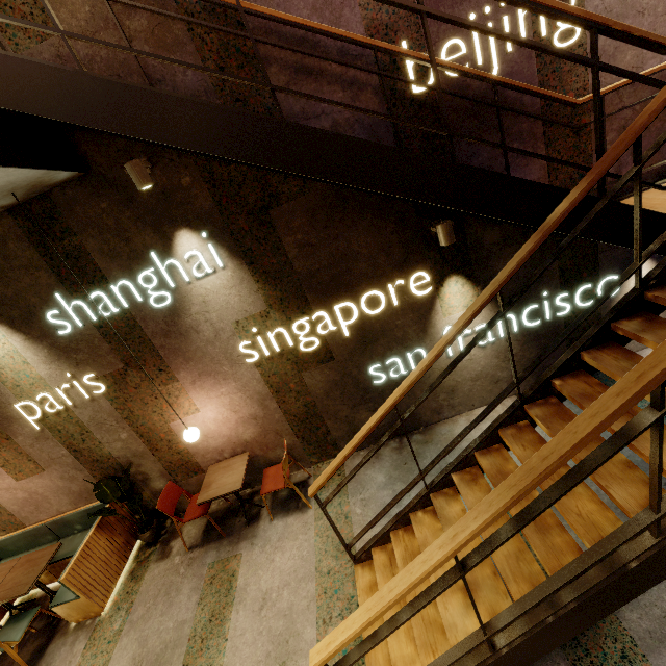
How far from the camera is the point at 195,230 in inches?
144

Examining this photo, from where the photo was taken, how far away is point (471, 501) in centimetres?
276

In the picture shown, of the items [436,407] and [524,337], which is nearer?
[524,337]

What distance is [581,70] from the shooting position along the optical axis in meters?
3.31

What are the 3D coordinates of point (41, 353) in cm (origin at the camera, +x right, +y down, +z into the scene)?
(-359, 25, 409)

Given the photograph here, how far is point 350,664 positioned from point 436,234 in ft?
12.5

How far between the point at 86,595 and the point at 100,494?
118cm

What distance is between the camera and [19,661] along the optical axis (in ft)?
12.5

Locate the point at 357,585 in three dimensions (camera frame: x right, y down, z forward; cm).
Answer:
(24, 250, 330)

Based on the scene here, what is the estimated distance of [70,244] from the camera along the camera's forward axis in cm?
362

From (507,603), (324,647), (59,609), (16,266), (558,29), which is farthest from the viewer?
(59,609)

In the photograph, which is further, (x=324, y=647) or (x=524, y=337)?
(x=524, y=337)

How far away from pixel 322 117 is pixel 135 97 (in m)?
1.84

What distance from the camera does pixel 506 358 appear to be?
4602 mm

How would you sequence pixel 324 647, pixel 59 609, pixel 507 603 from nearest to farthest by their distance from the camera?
pixel 324 647 < pixel 507 603 < pixel 59 609

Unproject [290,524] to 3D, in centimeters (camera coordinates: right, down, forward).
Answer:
(-56, 253, 439)

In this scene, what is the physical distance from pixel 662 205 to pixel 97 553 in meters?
7.69

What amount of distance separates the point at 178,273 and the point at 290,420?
8.07ft

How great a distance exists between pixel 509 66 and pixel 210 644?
21.7 ft

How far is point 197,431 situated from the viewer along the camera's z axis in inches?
164

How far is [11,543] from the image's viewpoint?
521 cm

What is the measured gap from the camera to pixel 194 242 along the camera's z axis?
371 cm

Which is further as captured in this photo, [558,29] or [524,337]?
[524,337]
